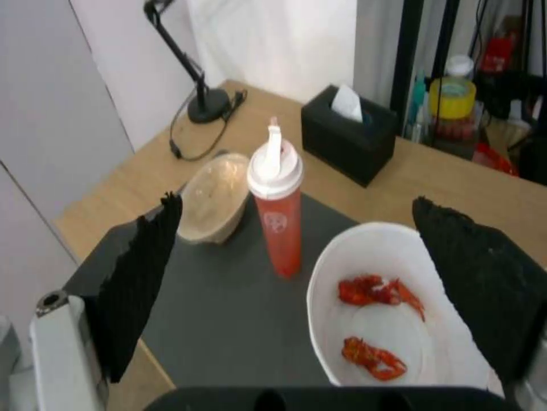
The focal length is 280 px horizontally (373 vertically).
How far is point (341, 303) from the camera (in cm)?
49.1
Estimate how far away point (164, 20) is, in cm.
112.2
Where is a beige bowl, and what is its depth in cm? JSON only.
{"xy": [215, 194], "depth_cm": 65.9}
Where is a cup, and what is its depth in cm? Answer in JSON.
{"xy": [276, 167], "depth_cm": 42.0}
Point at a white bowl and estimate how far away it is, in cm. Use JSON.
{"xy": [439, 353], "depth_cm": 41.7}
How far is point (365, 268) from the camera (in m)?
0.50
